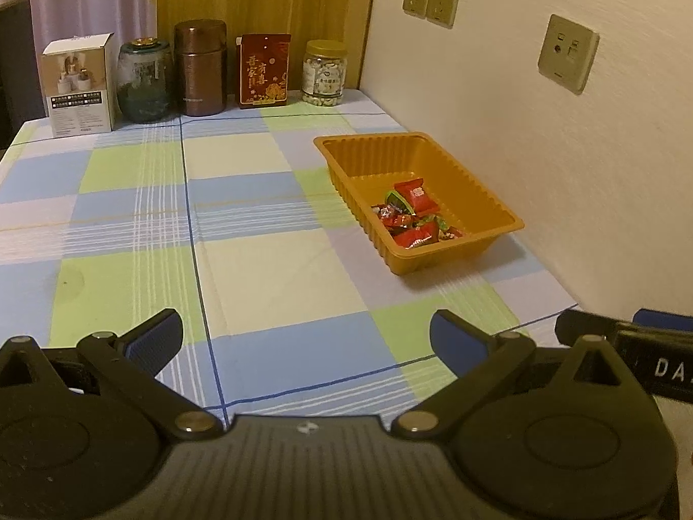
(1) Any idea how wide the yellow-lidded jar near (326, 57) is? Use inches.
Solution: I'd say 3.8 inches.
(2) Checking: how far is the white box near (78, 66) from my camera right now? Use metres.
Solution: It's 0.574 metres away.
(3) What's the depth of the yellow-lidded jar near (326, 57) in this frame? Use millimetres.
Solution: The depth is 776 millimetres.
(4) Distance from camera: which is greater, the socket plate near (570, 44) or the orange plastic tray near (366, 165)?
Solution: Probably the orange plastic tray.
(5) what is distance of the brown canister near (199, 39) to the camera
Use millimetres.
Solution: Looks like 664 millimetres.
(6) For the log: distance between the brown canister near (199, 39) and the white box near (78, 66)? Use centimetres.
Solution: Just about 24.4 centimetres.
